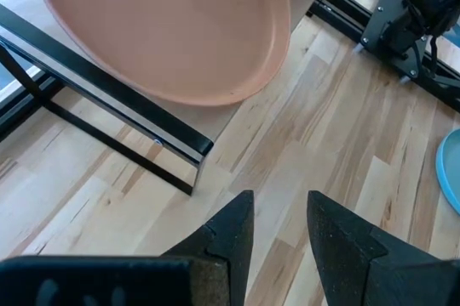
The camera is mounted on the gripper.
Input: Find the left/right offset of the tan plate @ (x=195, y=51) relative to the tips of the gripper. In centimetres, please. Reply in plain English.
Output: For the tan plate @ (x=195, y=51): 6 centimetres left.
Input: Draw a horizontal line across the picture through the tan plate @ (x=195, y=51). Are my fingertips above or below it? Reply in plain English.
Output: In the picture, the fingertips are below the tan plate @ (x=195, y=51).
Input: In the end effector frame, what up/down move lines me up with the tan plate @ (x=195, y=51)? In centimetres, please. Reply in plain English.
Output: It's 6 centimetres up.
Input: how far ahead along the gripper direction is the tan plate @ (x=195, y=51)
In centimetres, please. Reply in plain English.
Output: About 14 centimetres along the axis.
